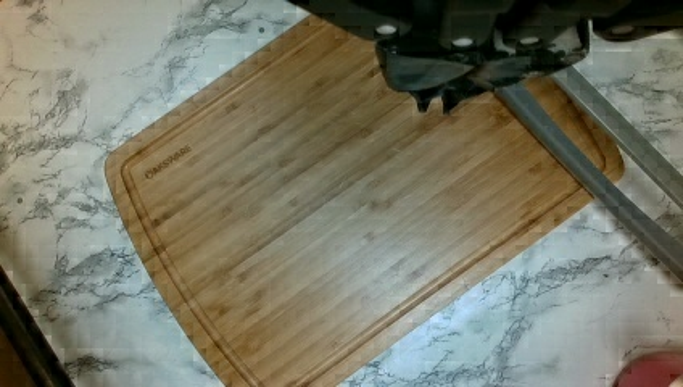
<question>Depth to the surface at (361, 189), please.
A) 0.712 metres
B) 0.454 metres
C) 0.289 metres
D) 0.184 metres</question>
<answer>B</answer>
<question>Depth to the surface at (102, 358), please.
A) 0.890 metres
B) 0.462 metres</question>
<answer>B</answer>
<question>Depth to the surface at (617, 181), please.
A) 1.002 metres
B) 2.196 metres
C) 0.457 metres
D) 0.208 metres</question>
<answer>C</answer>
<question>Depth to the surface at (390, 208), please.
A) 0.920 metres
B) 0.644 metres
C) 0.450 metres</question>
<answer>C</answer>
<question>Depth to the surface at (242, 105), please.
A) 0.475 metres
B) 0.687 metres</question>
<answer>A</answer>
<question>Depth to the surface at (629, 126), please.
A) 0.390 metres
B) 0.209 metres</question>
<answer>A</answer>
